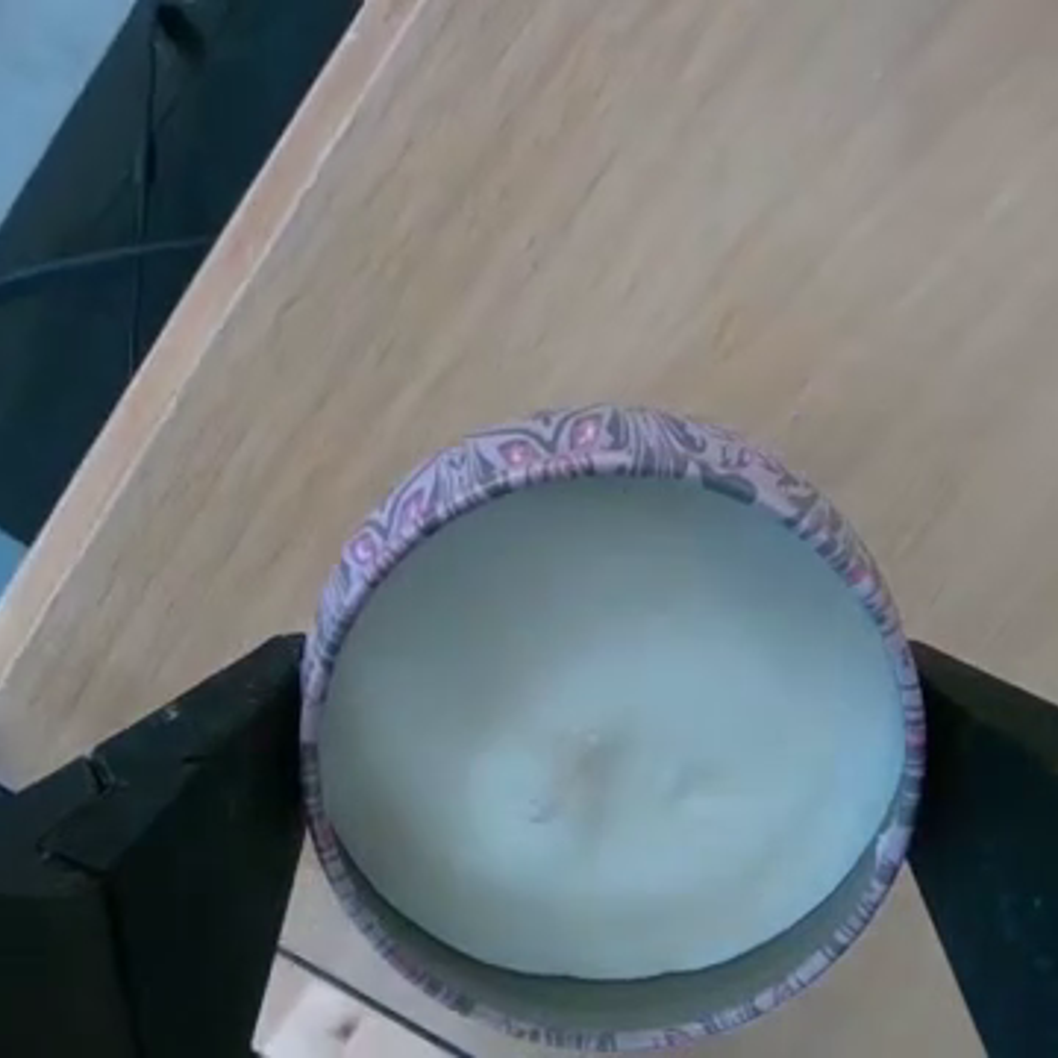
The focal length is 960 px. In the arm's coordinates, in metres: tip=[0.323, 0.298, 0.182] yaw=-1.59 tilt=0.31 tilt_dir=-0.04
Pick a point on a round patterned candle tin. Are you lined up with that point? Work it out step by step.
Round patterned candle tin: pixel (609, 747)
Spot straight below the gripper: (600, 704)
Offset right in the image ≈ 0.000 m
Offset up in the image ≈ -0.001 m
Image right, in the arm's axes = (cos(yaw), sin(yaw)) = (cos(-1.59), sin(-1.59)) = (-0.019, -1.000)
Image up, in the arm's axes = (-sin(yaw), cos(yaw)) = (1.000, -0.019)
Move = offset right × image right + offset up × image up = 0.000 × (-0.019, -1.000) + (-0.001) × (1.000, -0.019) = (-0.001, 0.000) m
Goal = tip + move = (0.323, 0.298) + (-0.001, 0.000) = (0.322, 0.298) m
Distance to move = √((-0.001)² + 0.000²) = 0.001 m
Lined up (within 0.02 m)? 0.001 < 0.02, so yes
